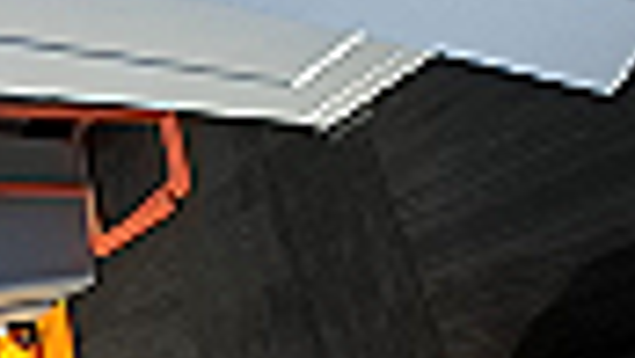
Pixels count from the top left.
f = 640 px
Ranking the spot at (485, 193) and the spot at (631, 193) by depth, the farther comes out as the spot at (485, 193).
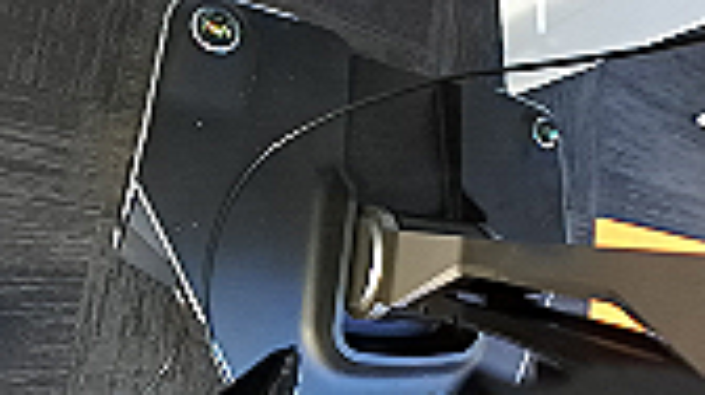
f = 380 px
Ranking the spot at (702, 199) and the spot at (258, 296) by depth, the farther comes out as the spot at (702, 199).
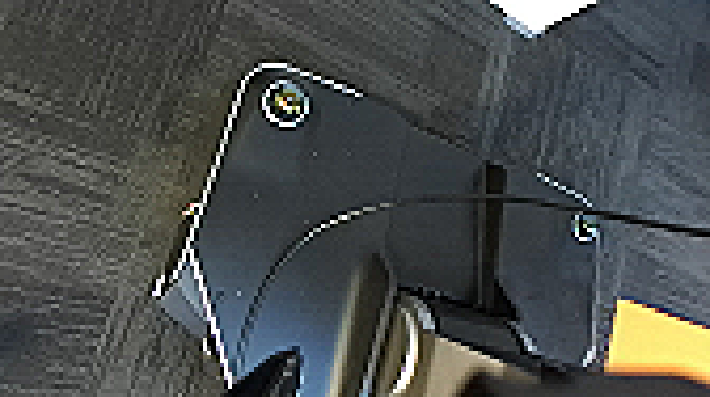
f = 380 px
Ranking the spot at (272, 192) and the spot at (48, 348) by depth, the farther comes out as the spot at (48, 348).
